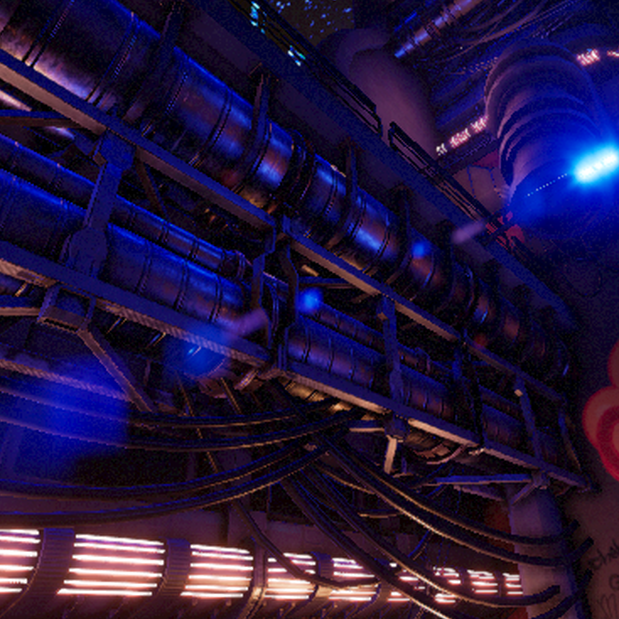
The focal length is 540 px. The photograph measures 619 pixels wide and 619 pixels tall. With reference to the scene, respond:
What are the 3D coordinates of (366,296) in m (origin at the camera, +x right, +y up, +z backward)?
(1.11, 0.28, -10.00)

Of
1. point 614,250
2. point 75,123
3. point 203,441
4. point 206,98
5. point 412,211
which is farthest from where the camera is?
point 614,250

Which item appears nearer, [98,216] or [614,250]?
[98,216]

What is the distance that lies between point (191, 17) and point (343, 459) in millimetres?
6589

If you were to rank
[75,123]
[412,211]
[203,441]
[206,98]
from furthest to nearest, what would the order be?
[412,211] → [206,98] → [75,123] → [203,441]

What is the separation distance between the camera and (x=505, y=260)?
12.6 metres

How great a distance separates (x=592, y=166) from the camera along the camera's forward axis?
33.7 feet

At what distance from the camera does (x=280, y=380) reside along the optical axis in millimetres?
7754

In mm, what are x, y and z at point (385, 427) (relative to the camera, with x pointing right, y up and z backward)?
(1191, -1761, -8255)

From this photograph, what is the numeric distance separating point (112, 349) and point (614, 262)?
566 inches

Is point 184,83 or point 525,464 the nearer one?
point 184,83

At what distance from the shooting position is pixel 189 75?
7.14 metres

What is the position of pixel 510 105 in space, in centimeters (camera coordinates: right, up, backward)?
(654, 666, -1645)

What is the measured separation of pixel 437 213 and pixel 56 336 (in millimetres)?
7350

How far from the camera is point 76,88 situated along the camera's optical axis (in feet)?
21.5

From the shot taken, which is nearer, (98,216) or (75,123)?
(98,216)

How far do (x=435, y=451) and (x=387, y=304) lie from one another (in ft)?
10.2

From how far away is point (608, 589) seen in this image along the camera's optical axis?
12.6 metres

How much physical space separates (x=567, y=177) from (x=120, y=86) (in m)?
8.66

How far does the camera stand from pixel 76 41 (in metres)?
6.28

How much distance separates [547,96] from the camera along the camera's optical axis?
1454 cm

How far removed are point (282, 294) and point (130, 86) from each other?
152 inches

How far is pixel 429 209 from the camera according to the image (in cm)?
1076
